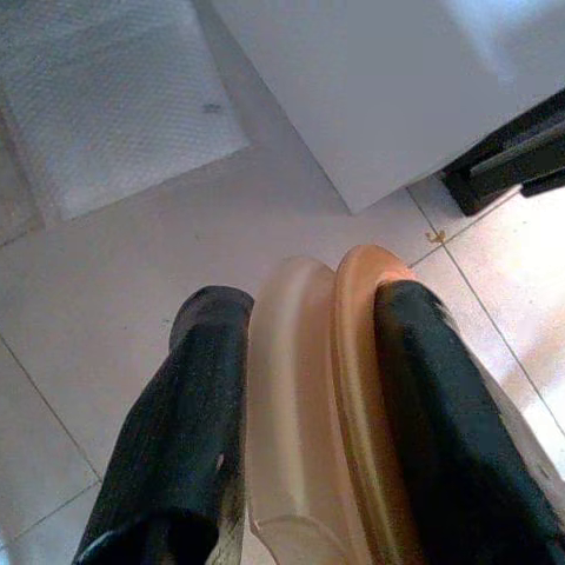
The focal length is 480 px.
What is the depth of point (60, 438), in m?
0.626
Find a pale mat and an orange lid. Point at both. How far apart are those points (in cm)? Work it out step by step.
Pale mat: pixel (95, 94), depth: about 65.0 cm
Orange lid: pixel (360, 387), depth: about 7.2 cm
Offset across the image: about 38.2 cm
Depth offset = 65.0 - 7.2 = 57.8 cm
Total distance = sqrt(offset across the image^2 + depth offset^2) = sqrt(38.2^2 + 57.8^2) = 69.3 cm
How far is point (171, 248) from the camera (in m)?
0.658
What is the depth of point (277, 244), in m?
0.679
